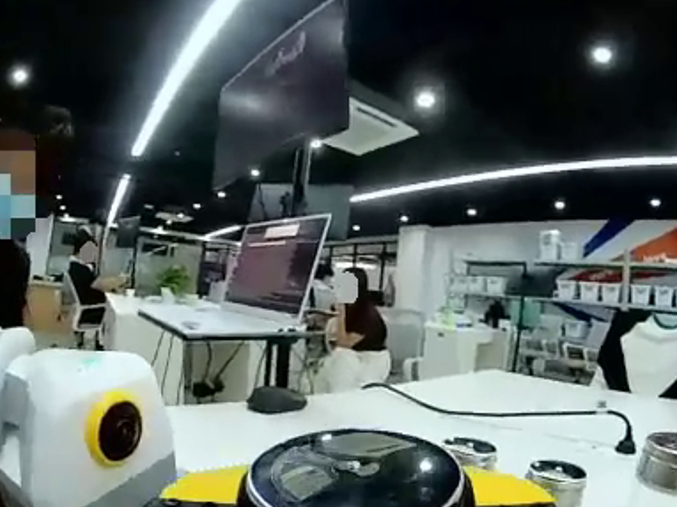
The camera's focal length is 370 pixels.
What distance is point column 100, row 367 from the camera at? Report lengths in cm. 10.3 cm
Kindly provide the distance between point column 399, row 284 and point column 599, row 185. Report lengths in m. 3.522 m
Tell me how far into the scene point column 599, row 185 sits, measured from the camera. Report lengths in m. 4.169 m
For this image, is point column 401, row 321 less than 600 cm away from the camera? Yes
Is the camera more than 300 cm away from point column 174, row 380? No
